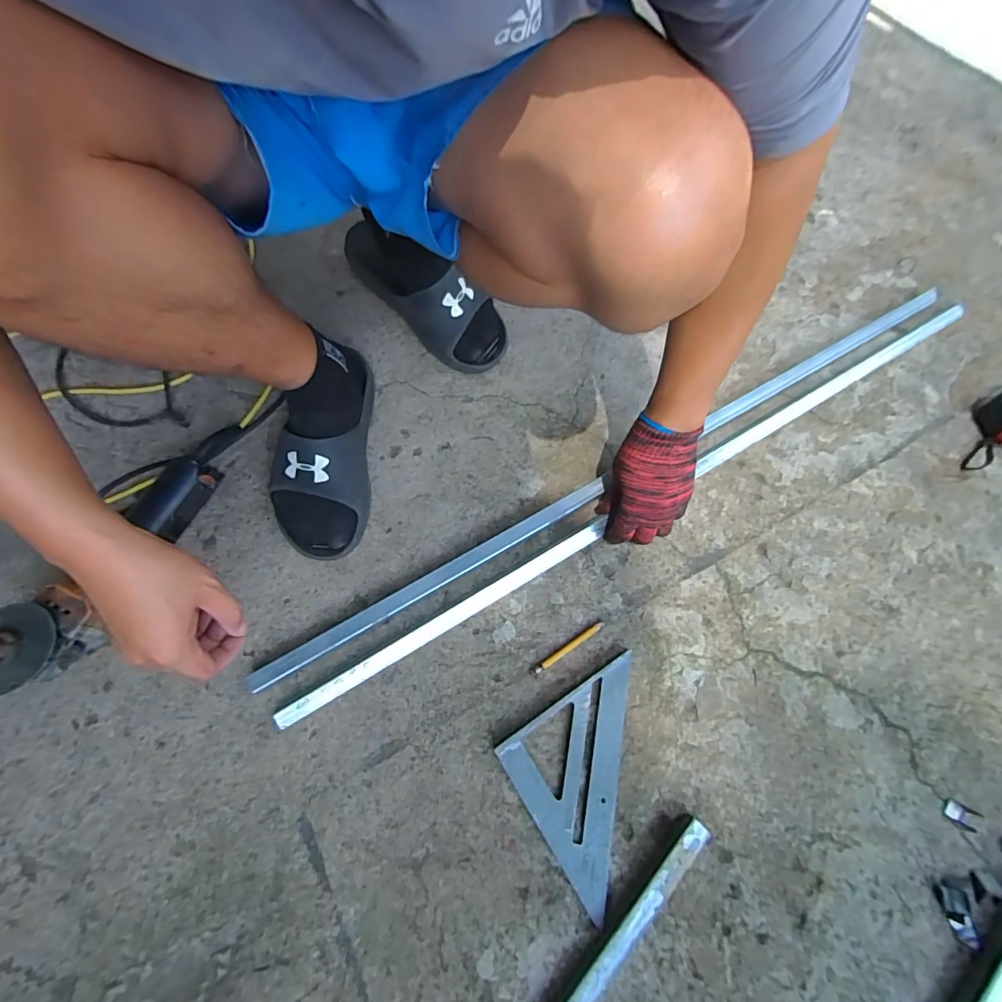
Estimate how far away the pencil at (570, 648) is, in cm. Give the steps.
Edges: (533, 672), (602, 623)
Physical size across the line of sight ~ 9.6 cm
Size in the image = sqrt((602 - 533)**2 + (672 - 623)**2) = 85 px
Focal length ~ 470 px
Distance = focal length * physical size / size in the image = 470 * 9.6 / 85 = 53.1 cm
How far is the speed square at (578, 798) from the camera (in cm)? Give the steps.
Edges: (627, 650), (599, 927)
Physical size across the line of sight ~ 28.4 cm
Size in the image = sqrt((627 - 599)**2 + (927 - 650)**2) = 278 px
Distance = focal length * physical size / size in the image = 470 * 28.4 / 278 = 48.0 cm
